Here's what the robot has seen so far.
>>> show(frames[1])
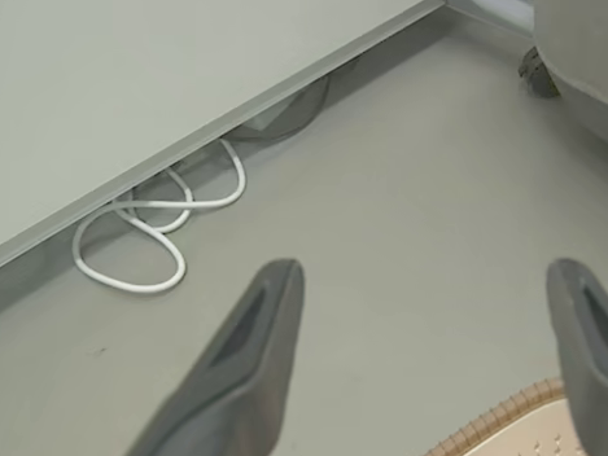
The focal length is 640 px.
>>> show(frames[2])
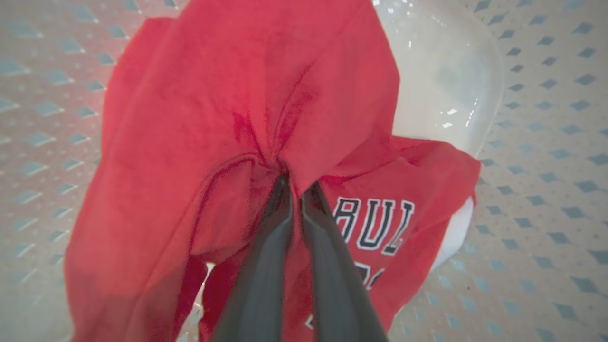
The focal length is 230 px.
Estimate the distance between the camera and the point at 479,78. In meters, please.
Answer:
0.141 m, roughly.
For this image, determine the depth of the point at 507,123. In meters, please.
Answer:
Roughly 0.123 m from the viewpoint.
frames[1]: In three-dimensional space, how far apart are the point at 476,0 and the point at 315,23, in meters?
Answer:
Somewhere around 0.205 m.
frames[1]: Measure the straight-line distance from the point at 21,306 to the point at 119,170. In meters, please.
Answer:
I'd say 0.175 m.
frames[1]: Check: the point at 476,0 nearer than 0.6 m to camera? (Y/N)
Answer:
N
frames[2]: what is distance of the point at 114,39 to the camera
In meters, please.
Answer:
About 0.102 m.
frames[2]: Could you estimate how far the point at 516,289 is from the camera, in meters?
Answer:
Around 0.093 m.
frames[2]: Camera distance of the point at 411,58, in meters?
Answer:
Close to 0.155 m.
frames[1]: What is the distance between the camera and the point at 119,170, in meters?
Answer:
It's roughly 0.670 m from the lens.
